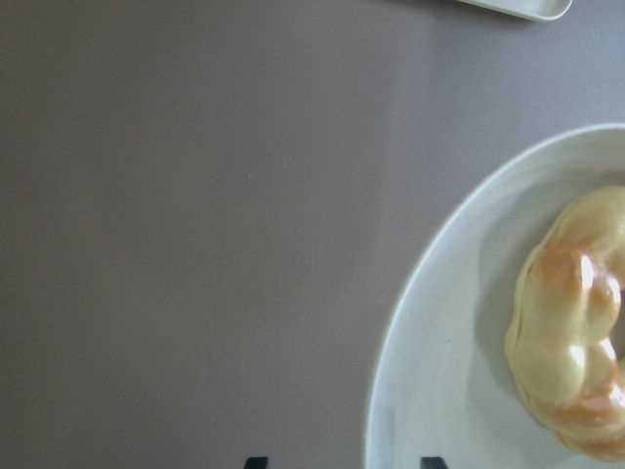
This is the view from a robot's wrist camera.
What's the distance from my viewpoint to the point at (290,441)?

346 millimetres, roughly.

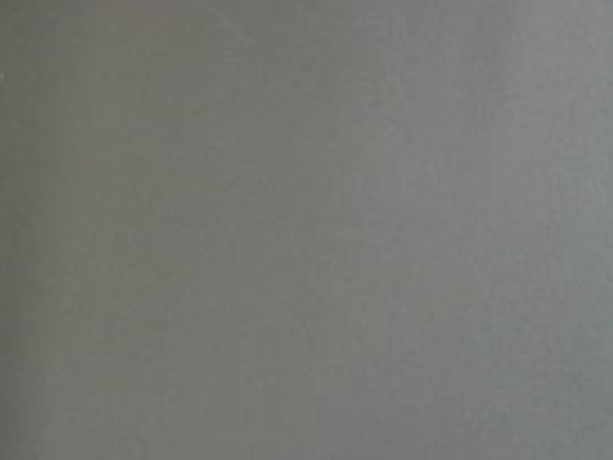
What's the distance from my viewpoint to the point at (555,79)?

397 millimetres, roughly.

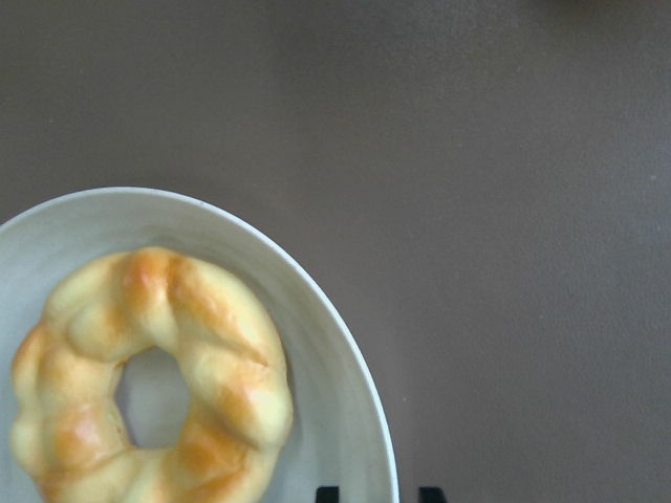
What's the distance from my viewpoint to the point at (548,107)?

162 millimetres, roughly.

